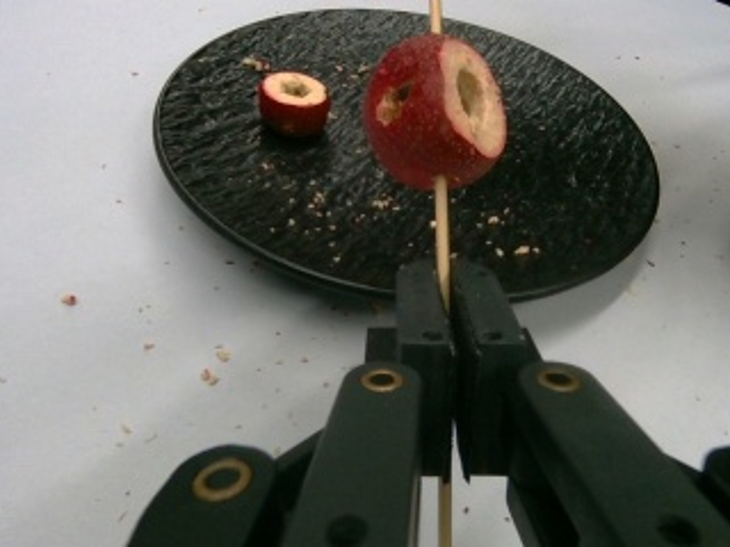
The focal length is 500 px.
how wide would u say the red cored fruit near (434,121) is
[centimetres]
approximately 2.5 centimetres
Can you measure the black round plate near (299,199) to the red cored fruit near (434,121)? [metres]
approximately 0.106 metres
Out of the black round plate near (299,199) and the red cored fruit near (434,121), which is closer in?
the red cored fruit
